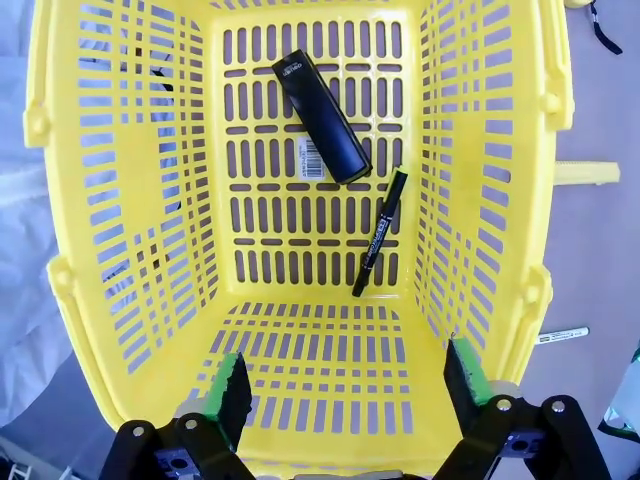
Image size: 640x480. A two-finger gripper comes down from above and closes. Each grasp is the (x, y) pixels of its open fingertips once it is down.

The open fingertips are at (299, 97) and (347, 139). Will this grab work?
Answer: No

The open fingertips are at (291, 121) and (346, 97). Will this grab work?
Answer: Yes

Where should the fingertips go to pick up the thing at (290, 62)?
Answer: [[295, 131], [350, 101]]

